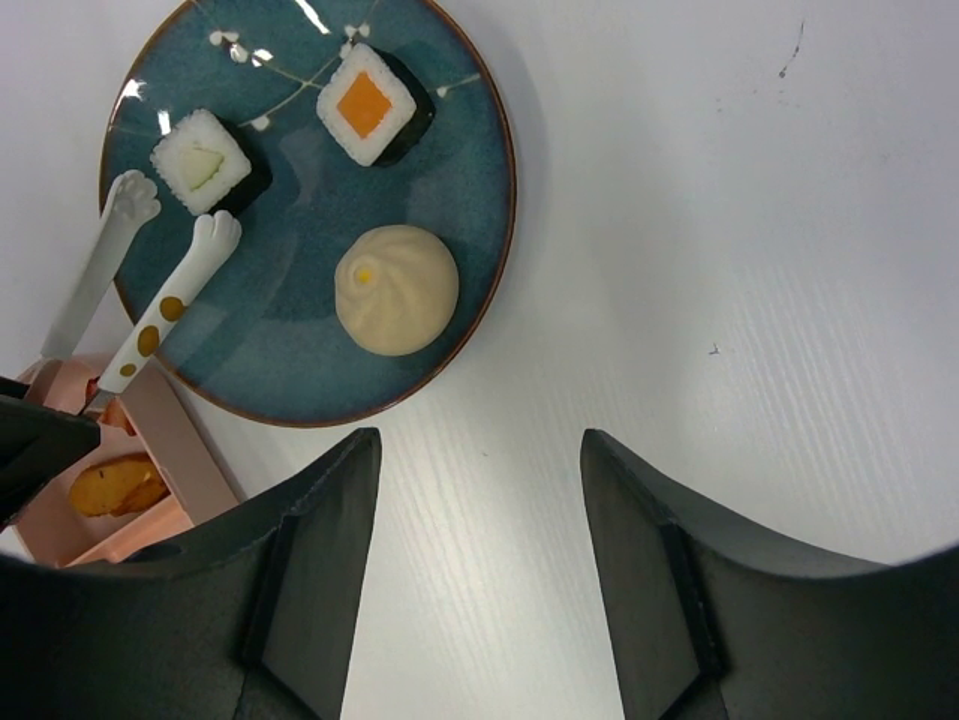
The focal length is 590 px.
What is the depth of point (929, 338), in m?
0.245
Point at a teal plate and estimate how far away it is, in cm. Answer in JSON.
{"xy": [261, 344], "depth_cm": 30.0}
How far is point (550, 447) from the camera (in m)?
0.286
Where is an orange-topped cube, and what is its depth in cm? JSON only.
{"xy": [364, 105], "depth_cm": 25.6}
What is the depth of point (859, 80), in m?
0.242
